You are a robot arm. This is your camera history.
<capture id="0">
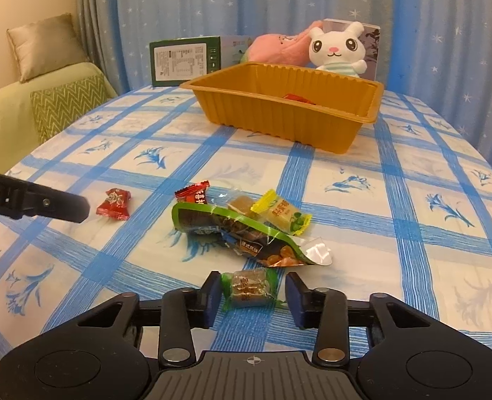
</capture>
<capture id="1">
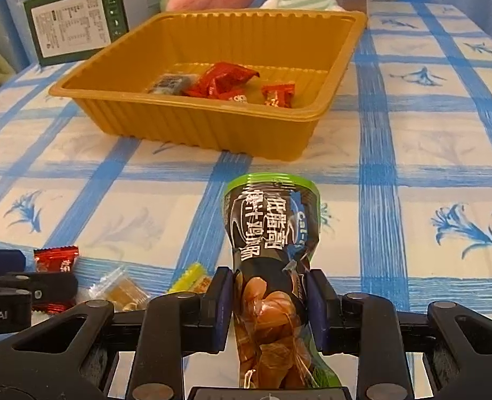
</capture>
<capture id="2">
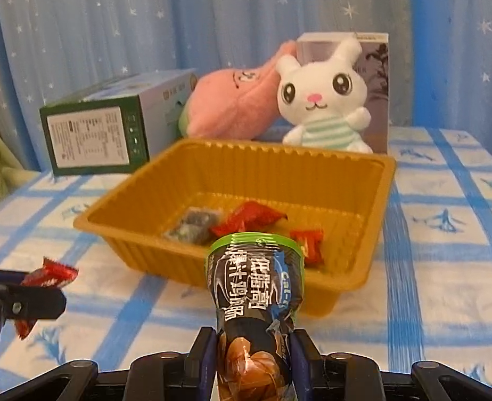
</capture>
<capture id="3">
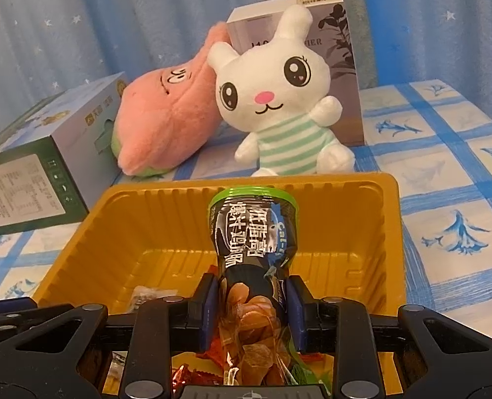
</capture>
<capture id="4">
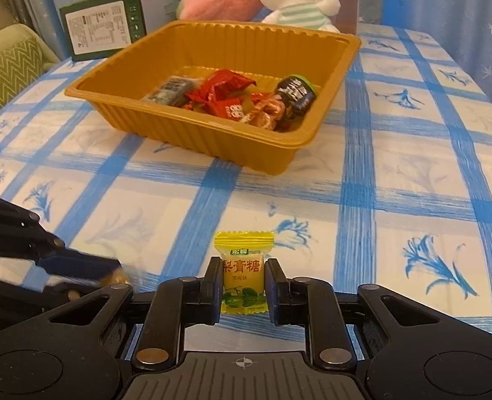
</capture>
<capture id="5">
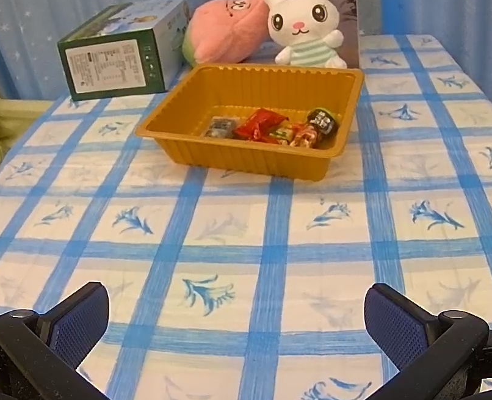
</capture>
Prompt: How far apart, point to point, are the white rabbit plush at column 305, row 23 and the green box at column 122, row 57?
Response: Estimated: 33.7 centimetres.

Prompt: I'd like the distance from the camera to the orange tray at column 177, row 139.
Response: Depth: 56.8 centimetres.

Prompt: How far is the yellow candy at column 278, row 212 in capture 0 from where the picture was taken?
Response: It's about 20.6 centimetres away.

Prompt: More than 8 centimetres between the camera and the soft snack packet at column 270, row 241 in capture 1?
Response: yep

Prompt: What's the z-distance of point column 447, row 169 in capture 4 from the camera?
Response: Roughly 25.2 centimetres from the viewpoint.

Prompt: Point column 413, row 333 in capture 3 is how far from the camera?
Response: That's 7.4 centimetres.

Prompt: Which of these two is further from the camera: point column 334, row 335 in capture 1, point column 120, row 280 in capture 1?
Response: Looks like point column 120, row 280 in capture 1.

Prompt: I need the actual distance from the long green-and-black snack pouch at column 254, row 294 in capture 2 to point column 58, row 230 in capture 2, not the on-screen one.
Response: Around 41.9 centimetres.

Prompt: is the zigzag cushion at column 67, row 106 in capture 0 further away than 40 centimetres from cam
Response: yep

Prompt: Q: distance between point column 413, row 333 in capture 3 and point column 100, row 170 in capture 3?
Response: Somewhere around 49.0 centimetres.

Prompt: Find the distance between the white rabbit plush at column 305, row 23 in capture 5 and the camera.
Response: That's 70.4 centimetres.

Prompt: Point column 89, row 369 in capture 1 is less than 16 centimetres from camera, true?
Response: yep

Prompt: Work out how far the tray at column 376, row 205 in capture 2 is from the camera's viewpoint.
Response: Roughly 33.2 centimetres.

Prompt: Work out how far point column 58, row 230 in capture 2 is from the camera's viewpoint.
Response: Close to 48.4 centimetres.

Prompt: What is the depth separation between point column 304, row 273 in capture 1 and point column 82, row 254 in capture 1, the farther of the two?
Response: 13.1 centimetres, approximately.

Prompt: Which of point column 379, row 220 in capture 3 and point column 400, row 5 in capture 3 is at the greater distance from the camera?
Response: My answer is point column 400, row 5 in capture 3.

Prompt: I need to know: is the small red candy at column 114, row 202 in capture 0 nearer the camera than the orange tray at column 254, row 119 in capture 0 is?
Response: yep

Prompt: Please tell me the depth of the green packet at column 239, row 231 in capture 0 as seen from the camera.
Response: It's 17.5 centimetres away.

